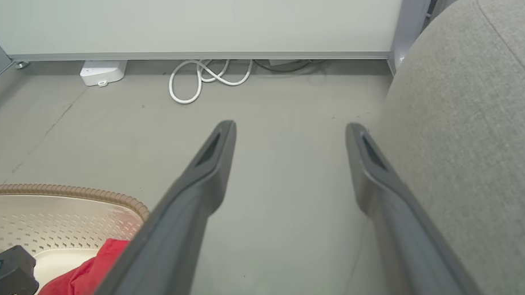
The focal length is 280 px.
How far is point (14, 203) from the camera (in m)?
0.318
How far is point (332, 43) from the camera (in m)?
0.593
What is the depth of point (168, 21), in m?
0.571
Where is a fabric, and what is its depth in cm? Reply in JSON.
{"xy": [516, 134], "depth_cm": 14.0}
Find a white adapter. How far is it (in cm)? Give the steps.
Position in the image: (101, 73)
Edge pixels: (80, 73), (124, 73)
Size in pixels = 124 − 80 = 44 px
Actual size ≈ 10.1 cm
Distance = focal length × actual size ÷ size in pixels = 280 × 10.1 ÷ 44 = 64.3 cm
